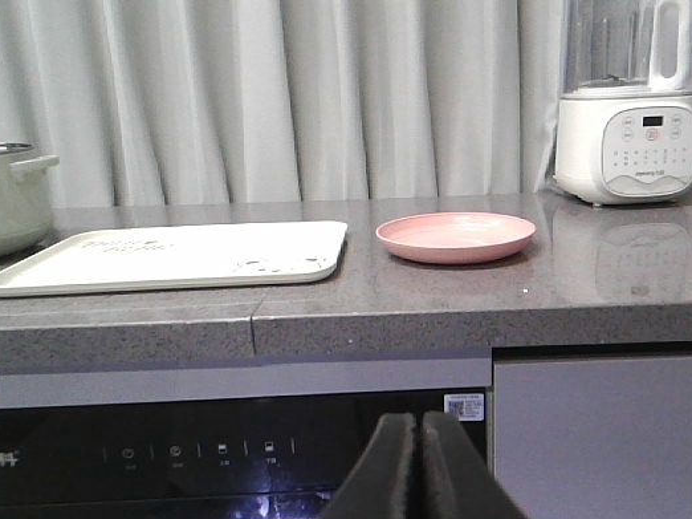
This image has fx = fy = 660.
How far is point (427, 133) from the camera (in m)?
1.17
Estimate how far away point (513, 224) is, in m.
0.84
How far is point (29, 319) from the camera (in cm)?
63.1
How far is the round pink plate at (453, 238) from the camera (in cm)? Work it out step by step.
Real size ≈ 18.9 cm
Endpoints: (378, 238), (530, 238)
Size in the image = 530 − 378 = 152 px
Distance = focal length × real size ÷ size in the image = 660 × 18.9 ÷ 152 = 82.1 cm
